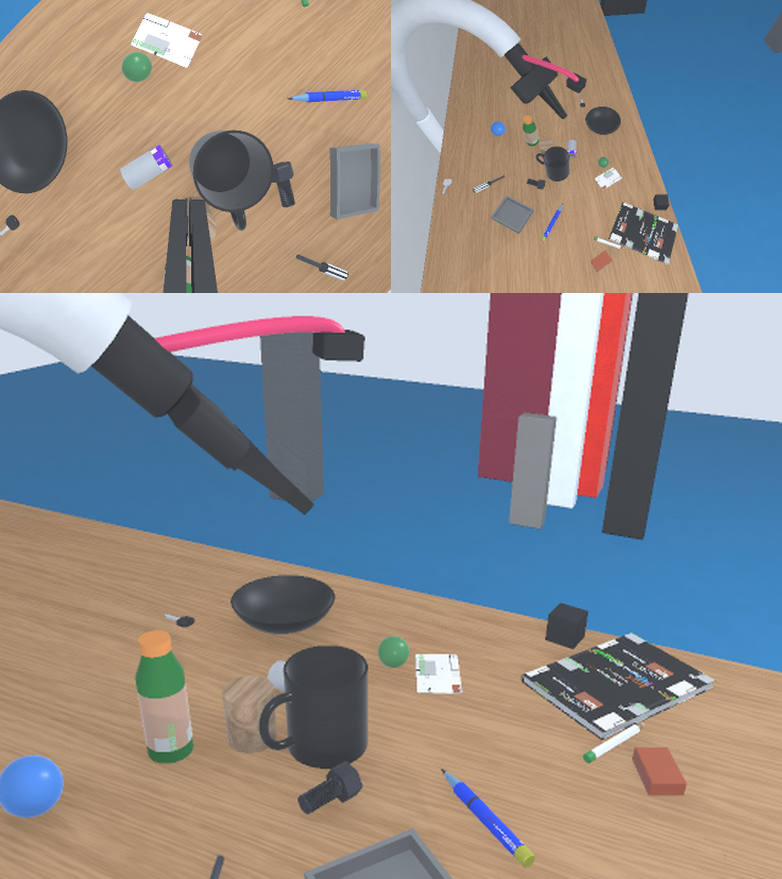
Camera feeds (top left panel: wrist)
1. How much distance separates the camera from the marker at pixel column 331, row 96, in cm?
38.5 cm
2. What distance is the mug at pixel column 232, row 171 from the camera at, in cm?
39.1 cm
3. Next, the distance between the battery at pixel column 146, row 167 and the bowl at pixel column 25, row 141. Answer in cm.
19.0 cm
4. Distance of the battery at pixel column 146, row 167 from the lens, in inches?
13.9 in
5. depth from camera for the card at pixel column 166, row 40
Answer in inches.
14.9 in
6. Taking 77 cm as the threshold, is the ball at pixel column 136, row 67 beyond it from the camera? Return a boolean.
false
